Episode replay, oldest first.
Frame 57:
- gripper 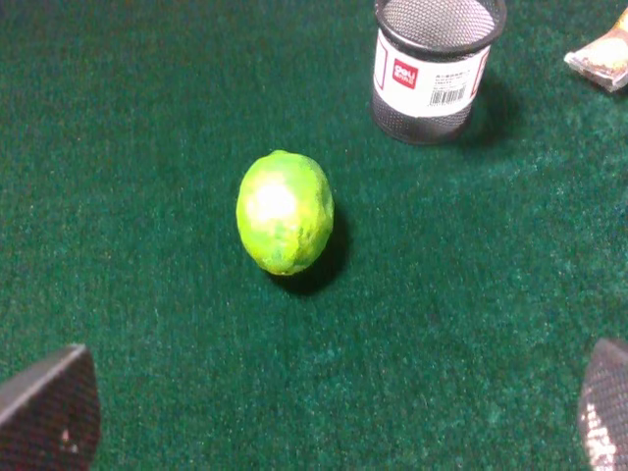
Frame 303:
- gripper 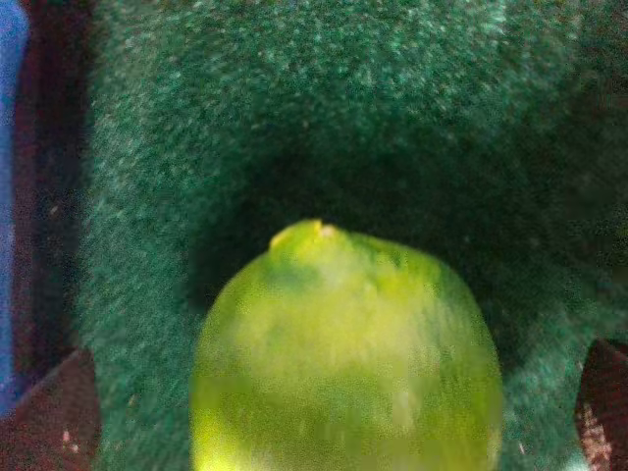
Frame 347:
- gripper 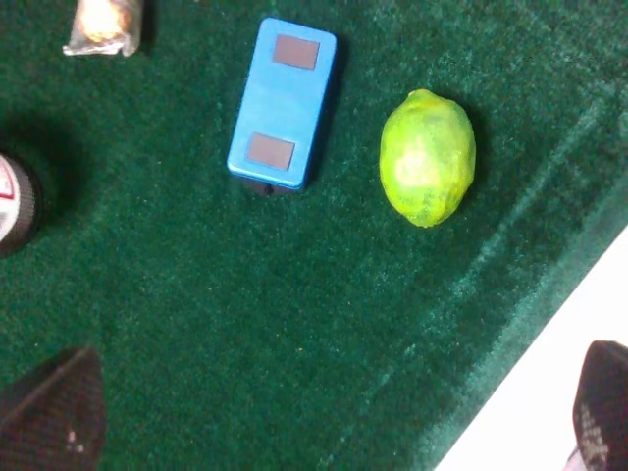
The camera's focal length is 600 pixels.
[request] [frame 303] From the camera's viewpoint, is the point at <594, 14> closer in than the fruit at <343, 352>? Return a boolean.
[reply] false
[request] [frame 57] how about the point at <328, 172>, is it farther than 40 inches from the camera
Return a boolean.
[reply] false
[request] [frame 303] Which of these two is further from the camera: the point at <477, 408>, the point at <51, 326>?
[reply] the point at <51, 326>
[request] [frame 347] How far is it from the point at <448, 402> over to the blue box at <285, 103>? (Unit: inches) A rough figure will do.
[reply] about 9 inches
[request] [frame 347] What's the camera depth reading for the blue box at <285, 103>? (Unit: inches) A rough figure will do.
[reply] about 16 inches
